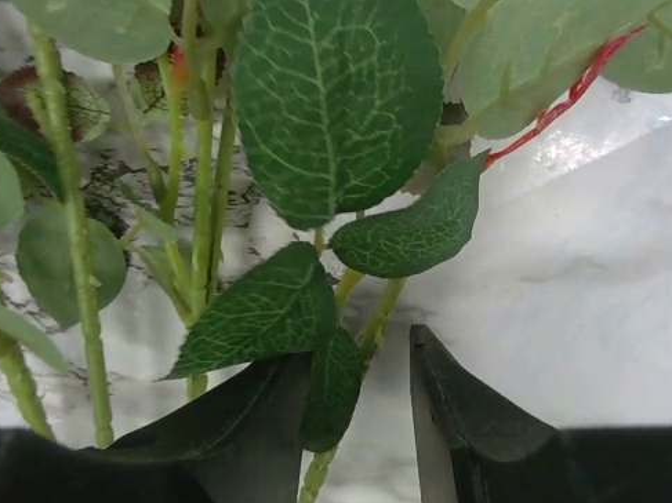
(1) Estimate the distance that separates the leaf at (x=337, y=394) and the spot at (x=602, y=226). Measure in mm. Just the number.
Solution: 84
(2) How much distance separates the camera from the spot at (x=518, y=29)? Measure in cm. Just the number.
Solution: 9.6
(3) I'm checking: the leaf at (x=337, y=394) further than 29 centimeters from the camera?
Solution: no
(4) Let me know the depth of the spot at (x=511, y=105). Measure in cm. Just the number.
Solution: 10.2
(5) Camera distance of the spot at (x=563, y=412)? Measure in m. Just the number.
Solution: 0.154
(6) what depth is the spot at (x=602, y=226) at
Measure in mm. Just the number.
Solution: 141
